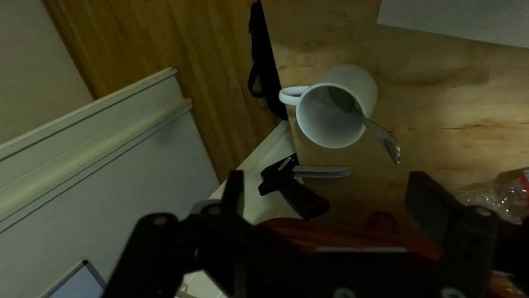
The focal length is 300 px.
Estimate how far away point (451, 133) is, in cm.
38.7
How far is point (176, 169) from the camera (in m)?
1.782
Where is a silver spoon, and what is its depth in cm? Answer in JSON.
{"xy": [342, 99], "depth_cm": 40.1}
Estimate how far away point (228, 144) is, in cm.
187.7
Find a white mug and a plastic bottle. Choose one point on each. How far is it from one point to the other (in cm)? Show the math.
White mug: at (331, 126), depth ≈ 38.2 cm
Plastic bottle: at (500, 195), depth ≈ 37.7 cm
Gap across the image ≈ 22.6 cm
Depth gap = 38.2 − 37.7 = 0.5 cm
Distance = √(gap across the image² + depth gap²) = √(22.6² + 0.5²) = 22.6 cm
